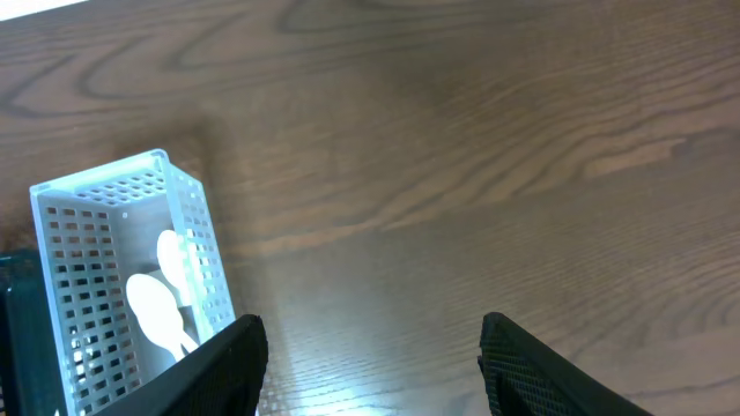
- the white spoon at (150,296) L/R of the gripper: left
- the white basket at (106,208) approach-axis distance ahead of gripper (inches): 11.2
- gripper lateral delta to the white basket (inches; use signs: + is right): -10.9
- fingers to the white spoon at (150,296) forward along the gripper's pointing direction (inches): 9.1
